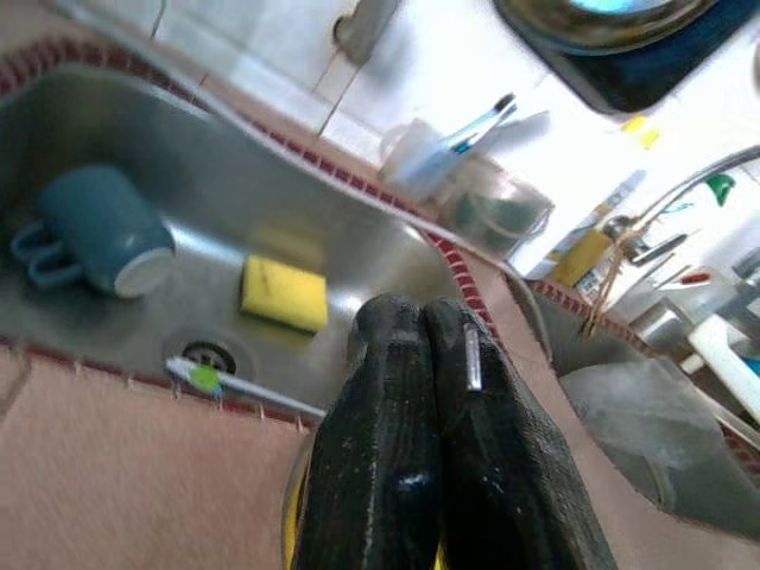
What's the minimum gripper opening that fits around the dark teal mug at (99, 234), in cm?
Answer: 10.9 centimetres.
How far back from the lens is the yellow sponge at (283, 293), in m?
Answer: 0.528 metres.
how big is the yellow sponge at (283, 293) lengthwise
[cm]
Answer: 9.7 centimetres.
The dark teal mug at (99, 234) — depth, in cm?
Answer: 38.9 centimetres.
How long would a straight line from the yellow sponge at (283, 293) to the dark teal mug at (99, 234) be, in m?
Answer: 0.192 metres.
